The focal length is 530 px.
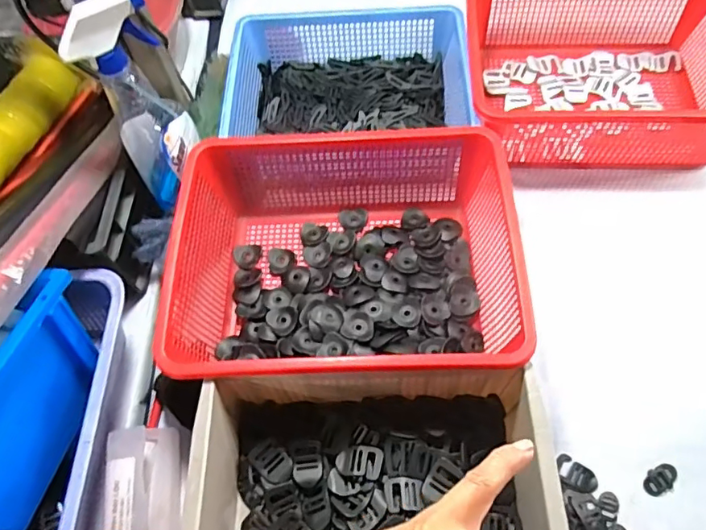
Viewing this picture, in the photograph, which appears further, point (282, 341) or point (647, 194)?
point (647, 194)

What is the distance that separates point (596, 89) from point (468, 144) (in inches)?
11.31

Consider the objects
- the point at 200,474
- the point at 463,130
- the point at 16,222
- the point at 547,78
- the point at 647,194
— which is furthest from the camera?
the point at 547,78

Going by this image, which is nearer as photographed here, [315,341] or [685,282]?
[315,341]

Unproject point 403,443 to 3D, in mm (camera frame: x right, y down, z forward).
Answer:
(49, 171, 503)

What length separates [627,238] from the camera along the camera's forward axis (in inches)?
26.19

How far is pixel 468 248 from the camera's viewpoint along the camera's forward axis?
2.057 feet

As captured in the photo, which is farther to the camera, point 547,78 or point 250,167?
point 547,78

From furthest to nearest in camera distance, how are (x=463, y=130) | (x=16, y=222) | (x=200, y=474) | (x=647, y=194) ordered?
(x=647, y=194)
(x=463, y=130)
(x=16, y=222)
(x=200, y=474)

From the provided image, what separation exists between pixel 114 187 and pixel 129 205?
0.091 ft

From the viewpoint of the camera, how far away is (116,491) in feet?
1.55

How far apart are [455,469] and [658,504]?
0.20 metres

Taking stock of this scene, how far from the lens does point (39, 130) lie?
66.3 cm

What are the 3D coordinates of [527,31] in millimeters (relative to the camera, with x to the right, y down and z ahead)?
(261, -349, 793)

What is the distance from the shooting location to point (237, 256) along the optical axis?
64.5 cm

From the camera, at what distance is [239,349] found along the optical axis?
22.39 inches

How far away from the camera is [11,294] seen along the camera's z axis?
0.45 meters

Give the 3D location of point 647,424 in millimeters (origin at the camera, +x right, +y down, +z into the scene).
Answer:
(299, 161, 529)

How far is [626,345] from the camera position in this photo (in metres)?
0.58

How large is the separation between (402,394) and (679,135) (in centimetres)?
48.2

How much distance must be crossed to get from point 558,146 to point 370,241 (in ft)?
0.94

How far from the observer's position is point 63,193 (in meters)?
0.55

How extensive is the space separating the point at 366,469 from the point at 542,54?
65.9 centimetres
